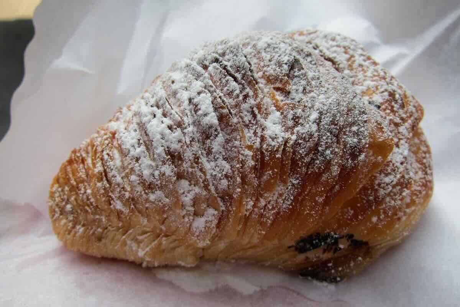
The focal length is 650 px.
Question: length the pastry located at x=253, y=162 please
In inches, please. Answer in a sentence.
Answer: The physical length of the pastry located at x=253, y=162 comes to roughly 4.5 inches.

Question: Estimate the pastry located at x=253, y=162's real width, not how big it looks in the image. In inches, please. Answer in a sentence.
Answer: The real-world width of the pastry located at x=253, y=162 is close to 2.8 inches.

